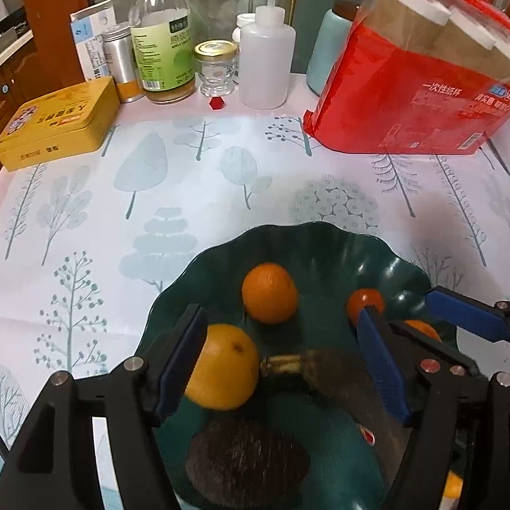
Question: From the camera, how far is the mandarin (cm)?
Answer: 16.8 cm

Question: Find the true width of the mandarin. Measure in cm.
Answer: 3.5 cm

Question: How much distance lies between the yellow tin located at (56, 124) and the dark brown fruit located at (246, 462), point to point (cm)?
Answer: 35.5 cm

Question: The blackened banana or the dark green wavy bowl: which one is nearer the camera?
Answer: The blackened banana

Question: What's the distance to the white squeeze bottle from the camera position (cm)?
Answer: 26.0 cm

